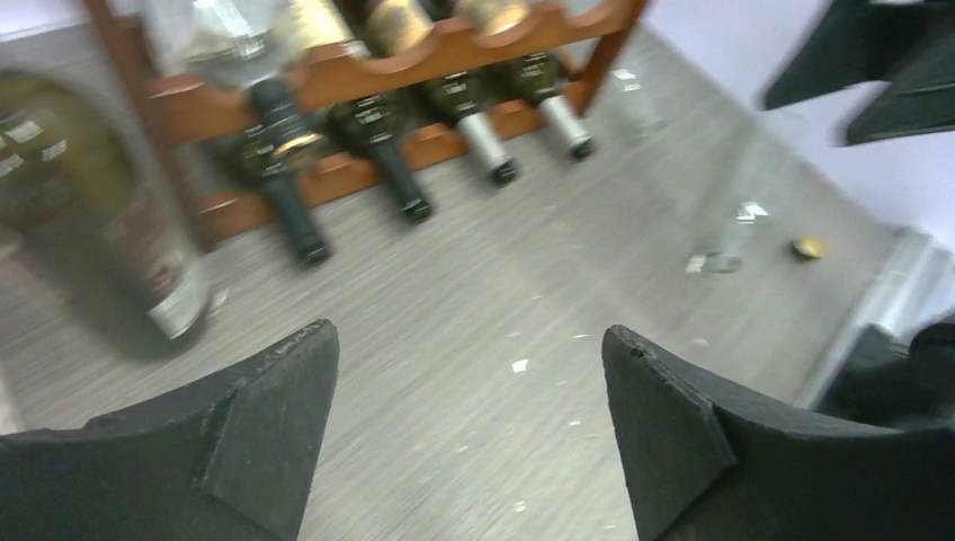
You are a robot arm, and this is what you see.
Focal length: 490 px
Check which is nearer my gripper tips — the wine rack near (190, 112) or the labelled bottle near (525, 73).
The wine rack.
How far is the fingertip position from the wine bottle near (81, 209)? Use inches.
Approx. 7.0 inches.
